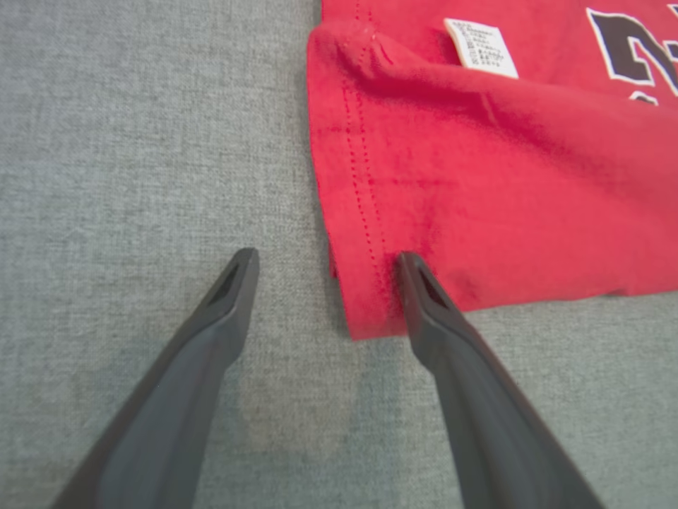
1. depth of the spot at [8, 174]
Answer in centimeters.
Approximately 8.2 cm
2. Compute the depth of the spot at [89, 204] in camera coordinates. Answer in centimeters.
Approximately 8.7 cm
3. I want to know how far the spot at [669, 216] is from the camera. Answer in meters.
Approximately 0.145 m
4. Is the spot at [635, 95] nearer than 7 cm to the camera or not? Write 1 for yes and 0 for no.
0
